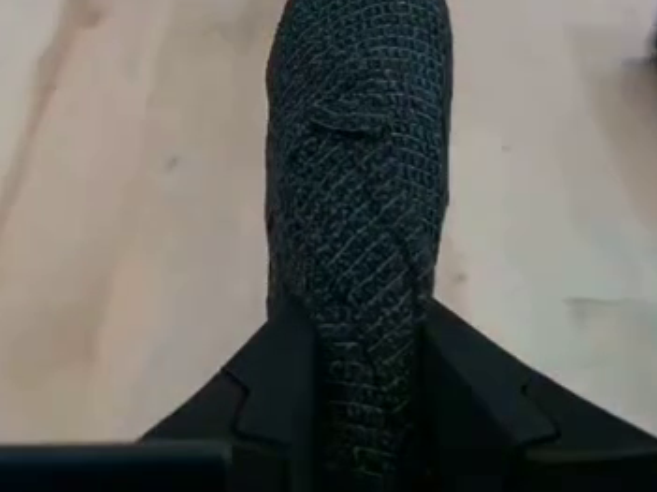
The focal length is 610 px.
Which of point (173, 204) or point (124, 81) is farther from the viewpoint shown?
point (124, 81)

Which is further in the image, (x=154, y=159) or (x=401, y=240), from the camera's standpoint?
(x=154, y=159)

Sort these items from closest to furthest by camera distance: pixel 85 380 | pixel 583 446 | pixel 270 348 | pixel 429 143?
pixel 583 446 → pixel 270 348 → pixel 429 143 → pixel 85 380

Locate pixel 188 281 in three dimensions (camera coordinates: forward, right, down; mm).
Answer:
(235, -55, 14)

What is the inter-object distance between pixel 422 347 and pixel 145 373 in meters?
0.150

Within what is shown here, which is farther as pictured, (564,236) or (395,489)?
(564,236)

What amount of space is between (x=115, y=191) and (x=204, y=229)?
43 mm

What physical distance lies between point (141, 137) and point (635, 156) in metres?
0.246

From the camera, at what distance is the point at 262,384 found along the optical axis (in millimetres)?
71

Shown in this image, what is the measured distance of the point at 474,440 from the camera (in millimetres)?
70

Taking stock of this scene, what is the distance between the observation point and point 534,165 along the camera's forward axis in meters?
0.301

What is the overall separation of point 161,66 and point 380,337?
0.251 m

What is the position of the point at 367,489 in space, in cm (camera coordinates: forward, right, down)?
(8.7, 0.5, 3.4)

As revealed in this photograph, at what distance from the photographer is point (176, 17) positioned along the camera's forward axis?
322 millimetres

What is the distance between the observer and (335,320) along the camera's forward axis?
0.092 metres

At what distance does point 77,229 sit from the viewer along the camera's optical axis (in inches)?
9.42

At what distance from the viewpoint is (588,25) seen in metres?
0.375

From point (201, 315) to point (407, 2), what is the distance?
0.153 meters

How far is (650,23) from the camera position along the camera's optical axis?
0.387 m

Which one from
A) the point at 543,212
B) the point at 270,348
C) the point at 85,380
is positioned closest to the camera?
the point at 270,348

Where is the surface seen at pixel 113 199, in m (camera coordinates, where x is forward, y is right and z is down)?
(0.250, -0.091, -0.020)

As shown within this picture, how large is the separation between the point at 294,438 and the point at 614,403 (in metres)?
0.211

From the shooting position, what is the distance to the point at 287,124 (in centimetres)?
10.7
